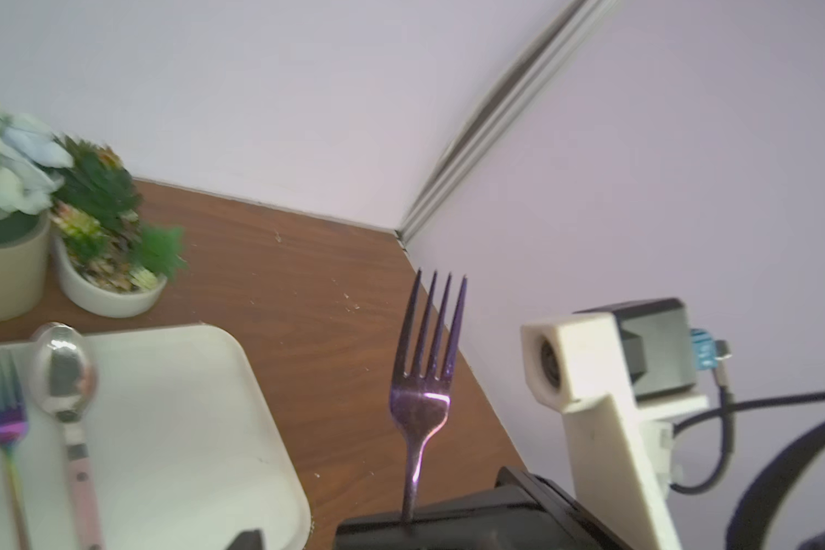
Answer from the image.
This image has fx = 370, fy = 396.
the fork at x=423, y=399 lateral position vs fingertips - 1 in to the right
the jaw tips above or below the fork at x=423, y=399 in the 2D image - below
